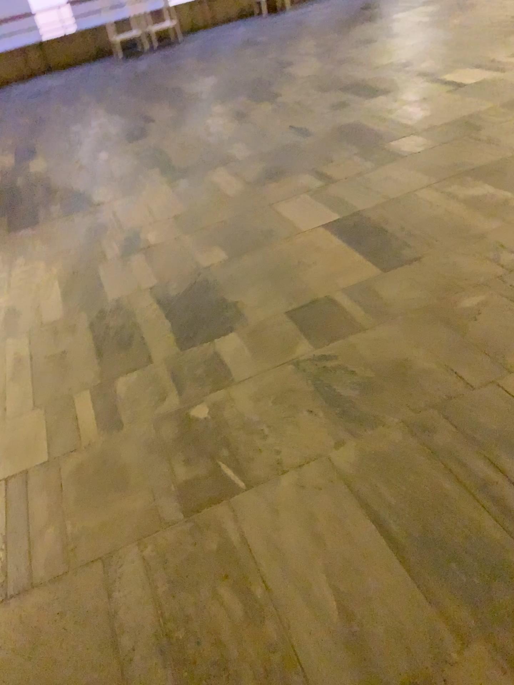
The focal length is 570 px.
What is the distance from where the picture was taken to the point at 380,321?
208cm

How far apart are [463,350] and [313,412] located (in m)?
0.53

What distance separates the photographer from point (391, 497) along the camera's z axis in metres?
1.45

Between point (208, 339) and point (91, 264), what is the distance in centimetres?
113

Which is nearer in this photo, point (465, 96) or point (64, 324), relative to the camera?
point (64, 324)

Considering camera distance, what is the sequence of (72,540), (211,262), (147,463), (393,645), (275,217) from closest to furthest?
(393,645), (72,540), (147,463), (211,262), (275,217)

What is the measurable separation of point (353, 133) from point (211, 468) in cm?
300

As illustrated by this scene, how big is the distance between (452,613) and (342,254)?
5.45ft

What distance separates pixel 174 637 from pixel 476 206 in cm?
224

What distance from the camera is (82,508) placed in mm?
1646

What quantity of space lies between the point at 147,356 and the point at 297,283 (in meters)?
0.71

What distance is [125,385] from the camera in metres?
2.08

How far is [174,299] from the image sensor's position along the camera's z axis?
2.53 meters

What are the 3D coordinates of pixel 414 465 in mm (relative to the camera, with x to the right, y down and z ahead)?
(427, 350, 1522)

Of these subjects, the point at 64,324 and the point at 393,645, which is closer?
the point at 393,645

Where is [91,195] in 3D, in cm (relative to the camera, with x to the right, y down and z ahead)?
(-115, -98, 396)

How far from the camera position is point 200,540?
57.8 inches

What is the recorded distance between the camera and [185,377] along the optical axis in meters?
2.05

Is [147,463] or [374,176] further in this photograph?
[374,176]

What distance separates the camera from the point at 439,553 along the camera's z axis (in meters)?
1.30

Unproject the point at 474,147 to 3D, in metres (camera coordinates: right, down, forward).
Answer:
(1.26, -1.08, 3.27)

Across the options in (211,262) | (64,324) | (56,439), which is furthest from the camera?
(211,262)

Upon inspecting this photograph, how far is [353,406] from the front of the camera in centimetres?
175
